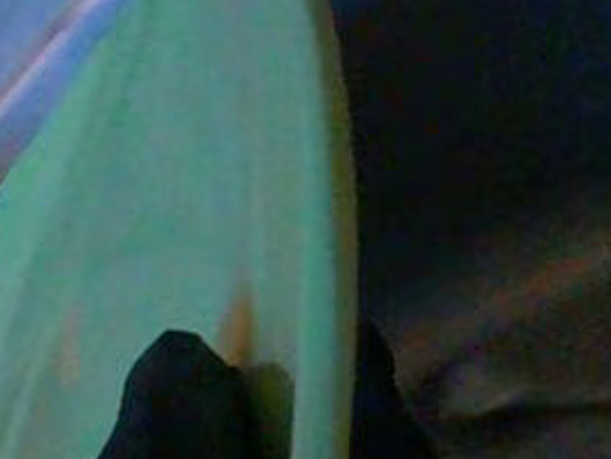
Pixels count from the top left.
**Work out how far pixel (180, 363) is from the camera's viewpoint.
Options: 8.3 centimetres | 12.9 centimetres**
8.3 centimetres

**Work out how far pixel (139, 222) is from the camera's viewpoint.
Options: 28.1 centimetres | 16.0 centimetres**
16.0 centimetres

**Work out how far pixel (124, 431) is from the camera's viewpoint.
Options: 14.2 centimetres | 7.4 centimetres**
7.4 centimetres

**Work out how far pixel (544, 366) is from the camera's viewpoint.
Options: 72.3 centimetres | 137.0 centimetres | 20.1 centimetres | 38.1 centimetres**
38.1 centimetres

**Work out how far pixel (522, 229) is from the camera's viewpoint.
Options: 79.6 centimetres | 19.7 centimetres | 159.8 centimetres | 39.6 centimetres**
39.6 centimetres

